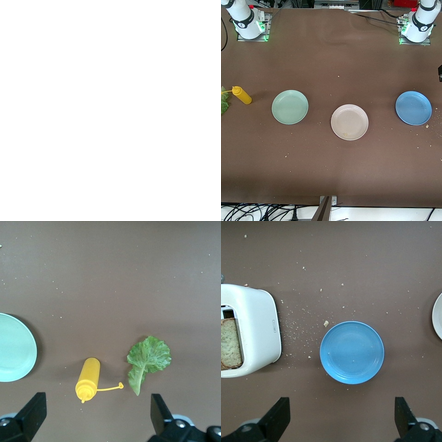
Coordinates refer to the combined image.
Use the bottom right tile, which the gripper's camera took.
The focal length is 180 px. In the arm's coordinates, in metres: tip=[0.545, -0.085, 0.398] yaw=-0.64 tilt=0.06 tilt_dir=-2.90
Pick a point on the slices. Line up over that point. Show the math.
Slices: pixel (223, 342)
Going straight down, the gripper lands at: (355, 336)
Gap right in the image ≈ -0.271 m
Gap up in the image ≈ 0.022 m (as if seen from straight overhead; perspective puts the point's pixel below the landing spot)
Image right, in the arm's axes = (cos(yaw), sin(yaw)) = (cos(-0.64), sin(-0.64)) = (0.802, -0.597)
Image up, in the arm's axes = (-sin(yaw), cos(yaw)) = (0.597, 0.802)
Move = gap right · image right + gap up · image up = -0.271 · (0.802, -0.597) + 0.022 · (0.597, 0.802) = (-0.204, 0.179) m
Target = tip + move = (0.545, -0.085) + (-0.204, 0.179) = (0.341, 0.094) m
Distance to move = √((-0.204)² + 0.179²) = 0.271 m
Lined up before moving (within 0.02 m)? 0.271 ≥ 0.02, so no
